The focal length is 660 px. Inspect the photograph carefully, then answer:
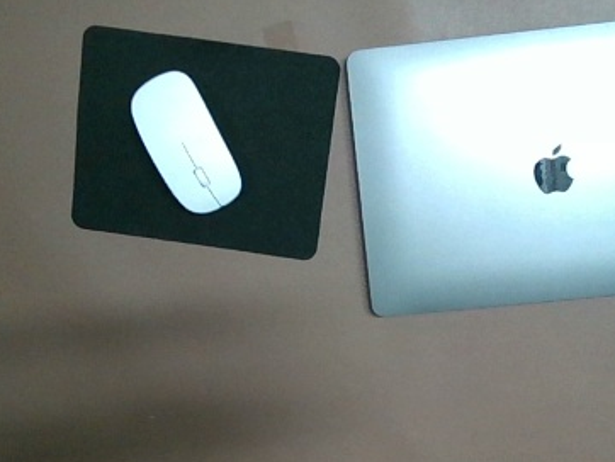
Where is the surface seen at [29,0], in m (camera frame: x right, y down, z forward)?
(-0.217, -0.179, 0.549)

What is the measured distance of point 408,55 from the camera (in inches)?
20.50

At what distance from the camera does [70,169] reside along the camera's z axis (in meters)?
0.558

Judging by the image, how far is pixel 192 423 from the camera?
0.567 meters

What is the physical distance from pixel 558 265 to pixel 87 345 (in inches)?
15.79

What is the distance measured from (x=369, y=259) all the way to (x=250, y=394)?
0.513ft

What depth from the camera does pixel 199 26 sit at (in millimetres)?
538

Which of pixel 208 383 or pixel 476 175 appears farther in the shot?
pixel 208 383

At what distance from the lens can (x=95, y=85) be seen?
549 millimetres

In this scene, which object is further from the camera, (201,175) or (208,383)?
(208,383)

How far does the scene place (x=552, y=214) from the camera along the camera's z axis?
20.41 inches

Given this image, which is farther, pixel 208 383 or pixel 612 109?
pixel 208 383

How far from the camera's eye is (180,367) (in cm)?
56.4

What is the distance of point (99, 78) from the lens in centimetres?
54.8

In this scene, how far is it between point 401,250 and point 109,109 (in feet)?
0.855

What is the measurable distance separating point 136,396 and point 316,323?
0.171 metres

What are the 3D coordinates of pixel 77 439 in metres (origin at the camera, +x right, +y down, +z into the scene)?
(-0.204, 0.185, 0.578)

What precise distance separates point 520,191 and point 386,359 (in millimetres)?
175

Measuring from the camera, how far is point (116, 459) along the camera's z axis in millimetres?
577

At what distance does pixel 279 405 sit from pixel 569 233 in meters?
0.280

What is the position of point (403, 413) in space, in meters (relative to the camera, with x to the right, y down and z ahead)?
(0.082, 0.156, 0.548)
